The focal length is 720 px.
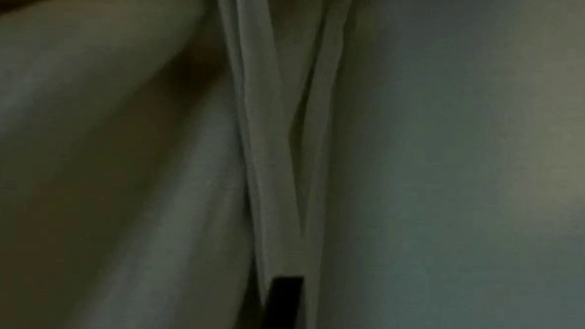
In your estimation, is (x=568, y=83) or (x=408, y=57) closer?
(x=568, y=83)

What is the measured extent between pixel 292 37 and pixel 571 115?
6.59 inches

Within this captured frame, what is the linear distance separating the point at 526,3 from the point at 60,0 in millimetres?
385

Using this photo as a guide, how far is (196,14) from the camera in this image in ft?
0.991

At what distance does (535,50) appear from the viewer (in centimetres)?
46.5

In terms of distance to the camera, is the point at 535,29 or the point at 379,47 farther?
the point at 379,47

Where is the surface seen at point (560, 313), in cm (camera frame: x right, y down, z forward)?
(11.1, 6.2, 28.5)

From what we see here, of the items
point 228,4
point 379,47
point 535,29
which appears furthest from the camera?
point 379,47

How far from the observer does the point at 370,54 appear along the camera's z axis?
24.26 inches

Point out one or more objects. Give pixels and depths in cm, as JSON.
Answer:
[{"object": "strap", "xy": [255, 66], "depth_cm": 31.2}]

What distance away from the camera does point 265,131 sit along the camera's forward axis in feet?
1.014

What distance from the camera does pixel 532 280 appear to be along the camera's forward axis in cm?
30.7

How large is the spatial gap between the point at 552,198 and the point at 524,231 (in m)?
0.023

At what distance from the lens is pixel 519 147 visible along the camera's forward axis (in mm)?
387

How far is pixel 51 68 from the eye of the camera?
0.223 meters

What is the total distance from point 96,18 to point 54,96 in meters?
0.039

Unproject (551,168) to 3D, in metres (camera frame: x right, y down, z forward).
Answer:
(0.132, 0.002, 0.358)

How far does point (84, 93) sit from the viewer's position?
0.234 metres
